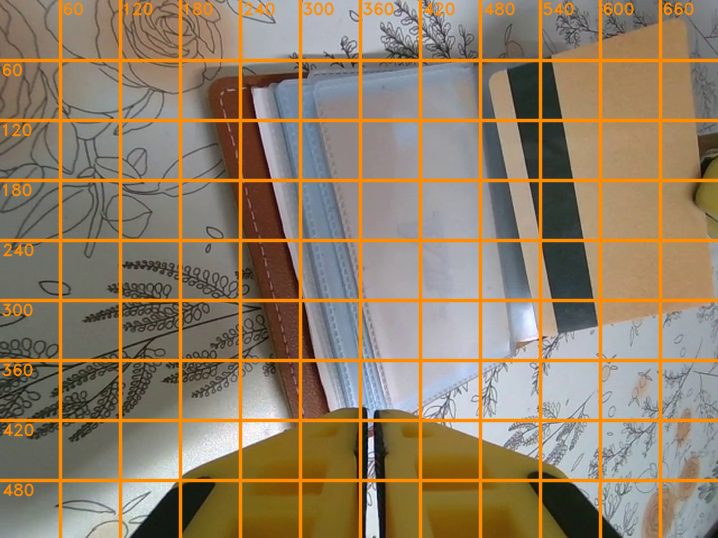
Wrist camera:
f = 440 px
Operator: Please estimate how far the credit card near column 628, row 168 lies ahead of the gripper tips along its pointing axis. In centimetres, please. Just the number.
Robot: 6.1
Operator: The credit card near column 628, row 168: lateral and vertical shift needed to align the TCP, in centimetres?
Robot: 7.8 to the right, then 4.3 up
